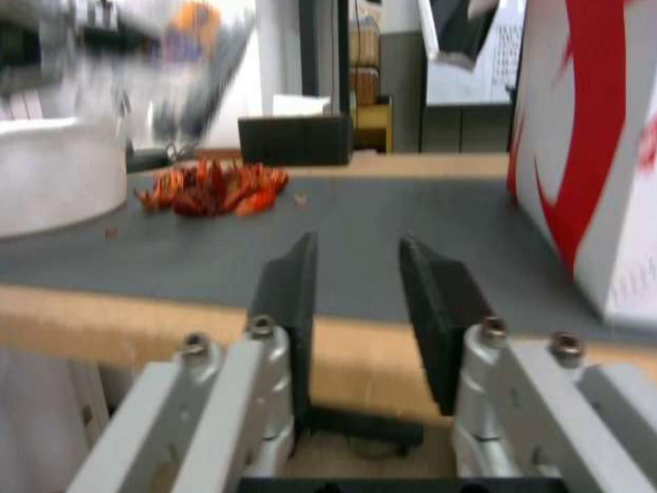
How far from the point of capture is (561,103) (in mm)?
251

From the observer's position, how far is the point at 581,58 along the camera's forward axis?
0.734 feet

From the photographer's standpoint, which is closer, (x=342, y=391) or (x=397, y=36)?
(x=342, y=391)

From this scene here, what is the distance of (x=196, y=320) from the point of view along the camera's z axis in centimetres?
22.9

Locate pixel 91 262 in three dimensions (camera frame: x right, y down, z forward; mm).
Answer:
(-223, 12, 320)

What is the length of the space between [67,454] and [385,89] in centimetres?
254.1

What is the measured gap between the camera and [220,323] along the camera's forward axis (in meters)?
0.22

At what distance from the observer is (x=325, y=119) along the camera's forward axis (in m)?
0.68

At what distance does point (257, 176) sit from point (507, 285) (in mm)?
343

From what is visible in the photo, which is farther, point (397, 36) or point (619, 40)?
point (397, 36)

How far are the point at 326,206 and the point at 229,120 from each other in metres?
0.52

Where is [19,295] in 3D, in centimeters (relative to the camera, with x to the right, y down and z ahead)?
(-24.5, 2.9, 27.0)

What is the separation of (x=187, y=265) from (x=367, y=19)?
255.4cm

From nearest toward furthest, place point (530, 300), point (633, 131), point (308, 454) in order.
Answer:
point (633, 131) → point (530, 300) → point (308, 454)

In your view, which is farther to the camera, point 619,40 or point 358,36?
point 358,36

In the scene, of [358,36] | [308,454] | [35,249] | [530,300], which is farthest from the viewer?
[358,36]

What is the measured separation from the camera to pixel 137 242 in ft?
1.18

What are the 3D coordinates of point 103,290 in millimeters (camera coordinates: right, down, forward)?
(-180, 26, 272)

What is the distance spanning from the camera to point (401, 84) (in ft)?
8.80

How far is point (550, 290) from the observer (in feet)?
0.78

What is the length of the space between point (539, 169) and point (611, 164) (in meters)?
0.10

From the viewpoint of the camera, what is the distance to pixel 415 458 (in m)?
1.12

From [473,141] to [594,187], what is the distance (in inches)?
102.88
